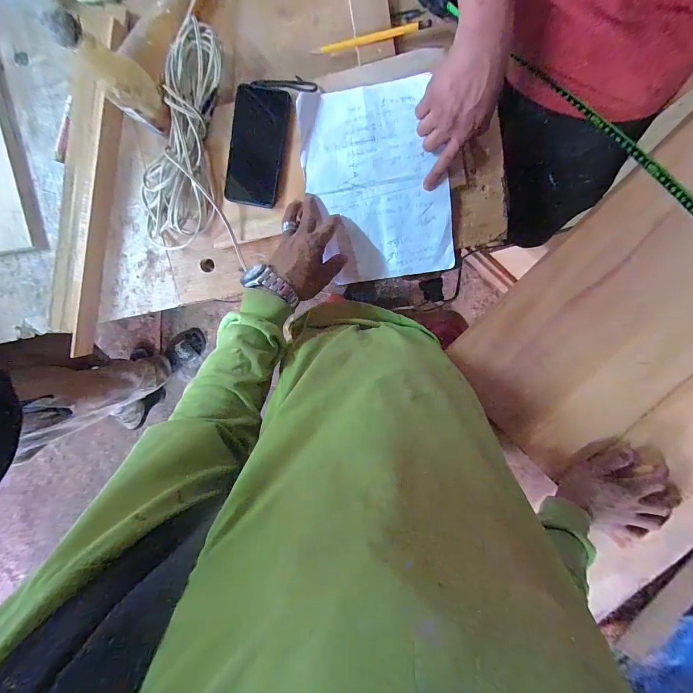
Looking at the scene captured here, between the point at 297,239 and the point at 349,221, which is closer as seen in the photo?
the point at 297,239

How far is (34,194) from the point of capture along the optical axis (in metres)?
0.519

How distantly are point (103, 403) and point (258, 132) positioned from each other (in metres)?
0.770

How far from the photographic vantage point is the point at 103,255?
0.527 metres

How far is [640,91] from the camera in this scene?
43.4 centimetres

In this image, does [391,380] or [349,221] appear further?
[349,221]

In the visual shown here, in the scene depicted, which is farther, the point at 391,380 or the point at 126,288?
the point at 126,288

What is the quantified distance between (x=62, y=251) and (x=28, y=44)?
323 millimetres

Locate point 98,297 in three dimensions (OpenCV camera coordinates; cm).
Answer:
(-40.8, -8.2, 53.5)

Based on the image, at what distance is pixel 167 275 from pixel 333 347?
0.327m

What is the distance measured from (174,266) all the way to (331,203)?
0.273m

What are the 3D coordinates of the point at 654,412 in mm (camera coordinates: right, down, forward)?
(452, 95, 492)

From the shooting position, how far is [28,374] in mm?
607

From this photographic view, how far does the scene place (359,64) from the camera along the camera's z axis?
1.552ft

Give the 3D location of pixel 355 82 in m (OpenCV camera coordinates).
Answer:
(0.012, -0.391, 0.469)

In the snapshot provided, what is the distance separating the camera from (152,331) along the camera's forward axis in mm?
1353

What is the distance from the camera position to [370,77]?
18.44 inches

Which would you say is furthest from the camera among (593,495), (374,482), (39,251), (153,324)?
(153,324)

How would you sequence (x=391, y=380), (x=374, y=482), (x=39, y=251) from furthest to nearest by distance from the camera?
(x=39, y=251)
(x=391, y=380)
(x=374, y=482)

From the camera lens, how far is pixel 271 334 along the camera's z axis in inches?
14.81

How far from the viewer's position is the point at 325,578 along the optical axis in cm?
13.6

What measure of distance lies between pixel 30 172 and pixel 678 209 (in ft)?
3.163

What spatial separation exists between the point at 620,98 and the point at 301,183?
462 millimetres
